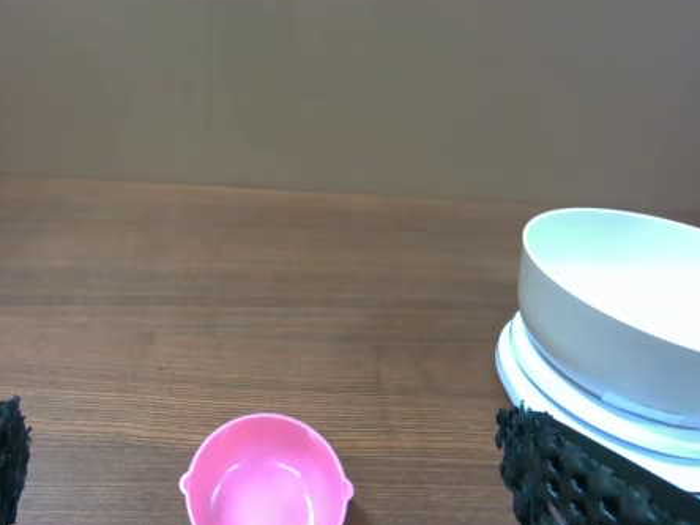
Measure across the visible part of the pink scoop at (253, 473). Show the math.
Real span ≈ 7.6 cm
Edge pixels: (186, 473), (342, 473)
Span in pixels = 342 − 186 = 156 px
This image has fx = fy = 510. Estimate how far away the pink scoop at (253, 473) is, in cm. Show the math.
Distance from the camera = focal length × real span ÷ span in pixels = 510 × 7.6 ÷ 156 = 24.8 cm
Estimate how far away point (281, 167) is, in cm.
61.2
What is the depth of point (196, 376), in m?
0.341
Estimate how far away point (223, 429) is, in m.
0.263
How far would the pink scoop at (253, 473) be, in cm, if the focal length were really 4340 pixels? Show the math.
Distance from the camera = focal length × real span ÷ span in pixels = 4340 × 7.6 ÷ 156 = 211.4 cm
